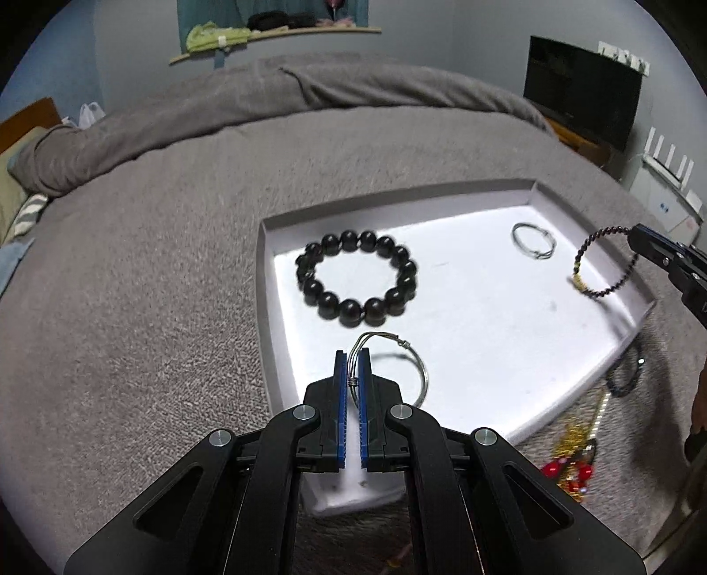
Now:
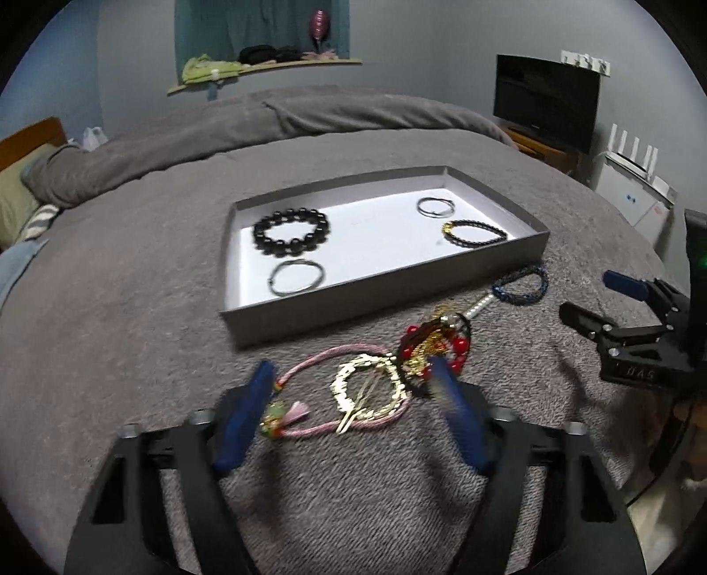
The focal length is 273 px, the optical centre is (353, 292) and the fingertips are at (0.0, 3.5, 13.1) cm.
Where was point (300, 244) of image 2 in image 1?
[381, 307]
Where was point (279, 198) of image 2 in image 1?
[327, 215]
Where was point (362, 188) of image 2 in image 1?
[436, 204]
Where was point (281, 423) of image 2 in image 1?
out of view
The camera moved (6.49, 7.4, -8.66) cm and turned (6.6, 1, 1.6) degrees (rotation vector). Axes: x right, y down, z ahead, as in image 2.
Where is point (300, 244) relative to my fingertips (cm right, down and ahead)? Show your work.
Match in image 1: (381, 307)
Lens distortion: small
Corrected for the turn = (381, 307) rotated by (-6.6, -1, -1.6) degrees = (377, 338)
Shift in y = 338 - 244 = 94 px
Pixels from centre = 338 - 292 = 46 px
Depth = (focal length * move down - pixels from centre * move ahead) / shift = (273 * 7.4 - 46 * (-8.66)) / 94 = (2020.2 - (-398.36)) / 94 = 2418.56 / 94 = 25.7 cm
Right of the camera = (x - centre x) * depth / focal length = (300 - 353) * 25.7 / 273 = -5.0 cm
Down from the camera = (y - centre y) * depth / focal length = (244 - 292) * 25.7 / 273 = -4.5 cm
From the fingertips = (right, down, depth) - fingertips = (-5.0, -4.5, 25.7) - (0.0, 3.5, 13.1) = (-5.0, -8.0, 12.6) cm
Would the fingertips close on that exact spot? no
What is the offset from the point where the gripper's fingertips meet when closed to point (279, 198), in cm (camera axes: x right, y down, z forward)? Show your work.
Match in image 1: (327, 215)
Lens distortion: too large to triangulate
Estimated depth ~ 30.1 cm
Right of the camera ~ -8.7 cm
Down from the camera ~ -11.0 cm
From the fingertips = (right, down, depth) - fingertips = (-8.7, -11.0, 30.1) - (0.0, 3.5, 13.1) = (-8.7, -14.5, 17.0) cm
Would the fingertips close on that exact spot? no
